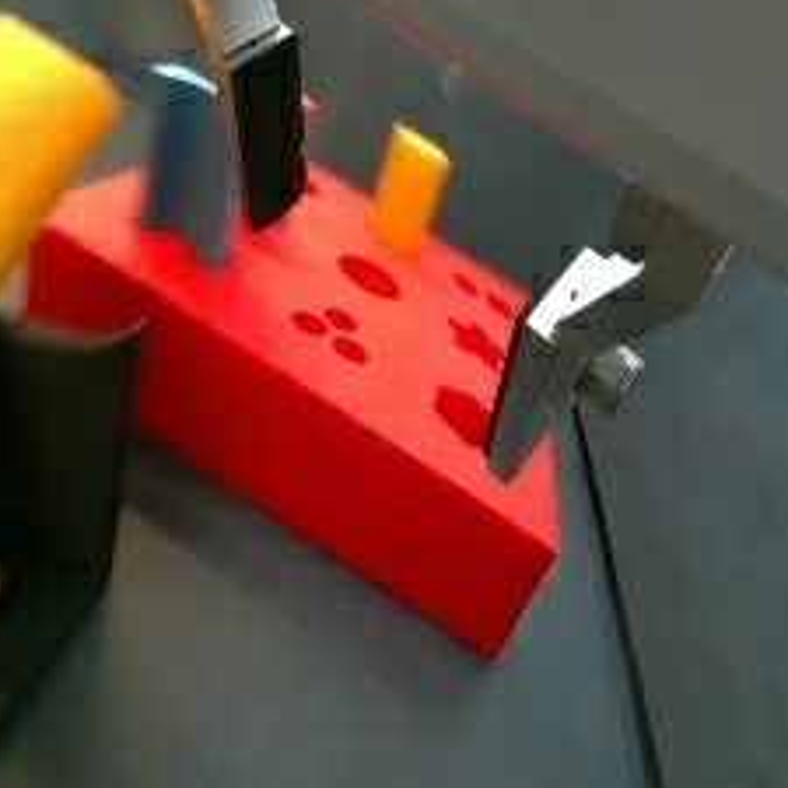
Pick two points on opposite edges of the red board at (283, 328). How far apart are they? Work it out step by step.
True size ≈ 22.5 cm
Edges: (78, 194), (555, 507)
Apparent size = √((555 - 78)² + (507 - 194)²) = 571 px
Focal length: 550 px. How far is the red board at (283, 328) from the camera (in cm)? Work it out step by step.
Depth = focal length × true size / apparent size = 550 × 22.5 / 571 = 21.7 cm
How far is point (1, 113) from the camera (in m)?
0.153
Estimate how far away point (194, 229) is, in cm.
23.9
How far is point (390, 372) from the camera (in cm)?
24.0
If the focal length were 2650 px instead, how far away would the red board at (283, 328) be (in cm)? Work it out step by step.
Depth = focal length × true size / apparent size = 2650 × 22.5 / 571 = 104.4 cm
